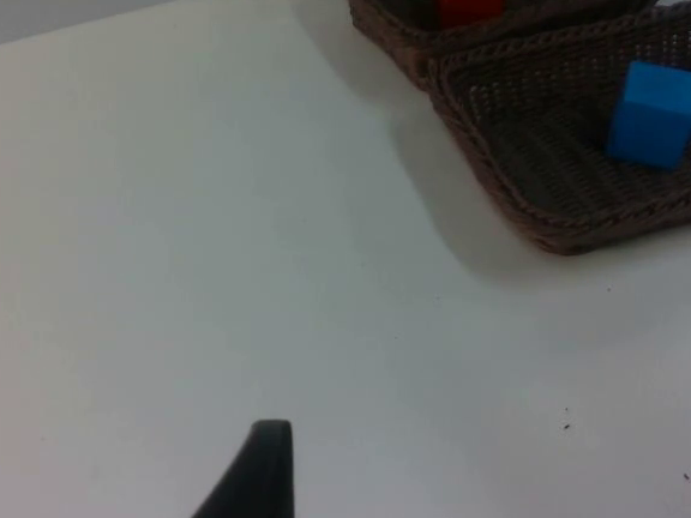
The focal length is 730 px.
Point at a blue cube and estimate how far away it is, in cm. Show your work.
Location: (650, 128)
Opposite edges: (643, 163), (665, 67)
Size in pixels = sqrt((665 - 643)^2 + (163 - 67)^2) = 98 px
Actual size: about 6.8 cm
Distance from the camera = focal length * actual size / size in pixels = 730 * 6.8 / 98 = 50.7 cm
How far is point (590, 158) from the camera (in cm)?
54.5
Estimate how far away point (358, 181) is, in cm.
56.6
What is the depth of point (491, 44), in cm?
56.0
